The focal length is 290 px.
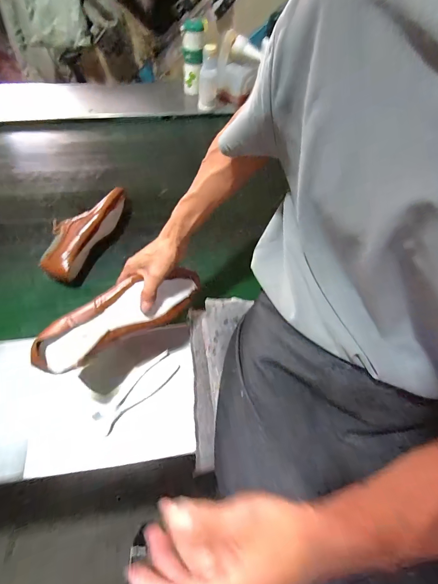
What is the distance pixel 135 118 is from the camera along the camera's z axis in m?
0.90

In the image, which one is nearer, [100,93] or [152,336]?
[152,336]

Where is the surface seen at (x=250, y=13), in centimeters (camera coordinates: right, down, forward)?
(11.1, -102.7, 90.9)

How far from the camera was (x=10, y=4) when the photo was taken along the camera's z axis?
92.0 cm

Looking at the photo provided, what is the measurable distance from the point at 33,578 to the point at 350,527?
129.1cm

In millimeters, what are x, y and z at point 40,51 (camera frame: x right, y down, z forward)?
(-893, -1193, 1191)

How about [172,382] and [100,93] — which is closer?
[172,382]

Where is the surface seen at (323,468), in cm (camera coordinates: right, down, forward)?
(12.0, 20.3, 39.3)

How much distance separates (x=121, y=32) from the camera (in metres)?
1.00

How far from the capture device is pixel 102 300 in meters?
0.45

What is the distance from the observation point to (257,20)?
948 mm

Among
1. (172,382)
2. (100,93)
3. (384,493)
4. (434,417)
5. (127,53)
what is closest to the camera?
(384,493)

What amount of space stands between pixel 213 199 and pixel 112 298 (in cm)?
22.9

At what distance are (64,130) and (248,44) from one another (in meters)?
0.68

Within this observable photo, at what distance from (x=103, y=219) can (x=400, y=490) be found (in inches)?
26.38

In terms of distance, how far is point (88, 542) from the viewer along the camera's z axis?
1162 mm

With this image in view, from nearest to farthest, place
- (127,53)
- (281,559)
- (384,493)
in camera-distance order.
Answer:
(281,559), (384,493), (127,53)

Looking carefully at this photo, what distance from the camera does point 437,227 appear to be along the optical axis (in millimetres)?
214

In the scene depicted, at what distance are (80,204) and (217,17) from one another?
0.81m

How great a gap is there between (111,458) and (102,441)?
0.094ft

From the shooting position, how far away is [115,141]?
884 mm

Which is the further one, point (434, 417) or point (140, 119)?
point (140, 119)

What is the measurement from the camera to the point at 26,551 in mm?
1081
